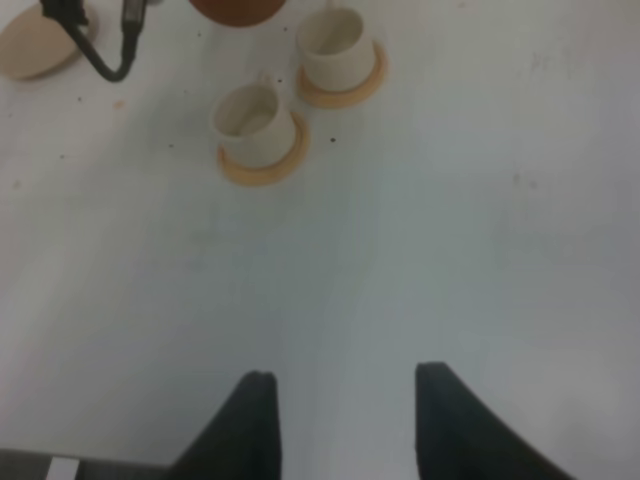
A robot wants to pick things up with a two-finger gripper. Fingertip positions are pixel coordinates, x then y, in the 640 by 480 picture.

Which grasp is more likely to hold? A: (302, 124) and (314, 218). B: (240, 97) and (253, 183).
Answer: B

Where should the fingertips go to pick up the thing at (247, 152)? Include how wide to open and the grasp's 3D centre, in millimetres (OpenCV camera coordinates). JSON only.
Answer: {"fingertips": [[206, 161], [309, 108]], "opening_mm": 87, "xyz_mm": [-45, -82, 453]}

